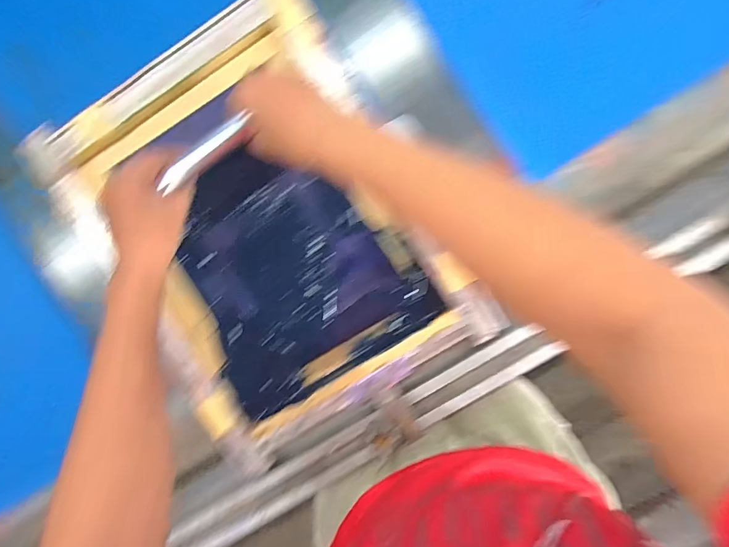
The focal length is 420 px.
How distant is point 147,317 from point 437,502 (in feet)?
0.947

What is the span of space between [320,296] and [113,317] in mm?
246

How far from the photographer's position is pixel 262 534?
63.73 inches

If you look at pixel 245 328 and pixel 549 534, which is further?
pixel 245 328

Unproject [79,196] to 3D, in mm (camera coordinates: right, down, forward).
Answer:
(-341, -92, 462)

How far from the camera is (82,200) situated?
1.530 feet

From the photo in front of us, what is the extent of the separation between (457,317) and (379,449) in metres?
0.184

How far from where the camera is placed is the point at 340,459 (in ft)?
1.784

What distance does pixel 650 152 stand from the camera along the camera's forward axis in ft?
1.783

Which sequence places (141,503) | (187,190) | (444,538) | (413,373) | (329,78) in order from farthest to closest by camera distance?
1. (413,373)
2. (329,78)
3. (187,190)
4. (444,538)
5. (141,503)

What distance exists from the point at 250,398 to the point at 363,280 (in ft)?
0.675

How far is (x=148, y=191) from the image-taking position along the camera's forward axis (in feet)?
1.202

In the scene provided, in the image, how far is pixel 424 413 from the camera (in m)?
0.529

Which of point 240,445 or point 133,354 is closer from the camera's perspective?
point 133,354

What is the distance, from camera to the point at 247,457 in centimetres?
53.3

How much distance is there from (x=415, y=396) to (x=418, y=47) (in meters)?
0.420

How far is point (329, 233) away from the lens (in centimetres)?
51.7

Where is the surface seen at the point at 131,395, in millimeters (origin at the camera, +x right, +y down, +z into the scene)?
(-177, 92, 306)

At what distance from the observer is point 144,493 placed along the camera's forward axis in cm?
30.1

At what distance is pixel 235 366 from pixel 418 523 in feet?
0.929

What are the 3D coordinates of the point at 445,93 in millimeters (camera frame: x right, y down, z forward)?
(97, -222, 511)

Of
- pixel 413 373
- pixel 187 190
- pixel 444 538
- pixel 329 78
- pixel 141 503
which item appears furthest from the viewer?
pixel 413 373

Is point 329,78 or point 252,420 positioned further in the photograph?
point 252,420
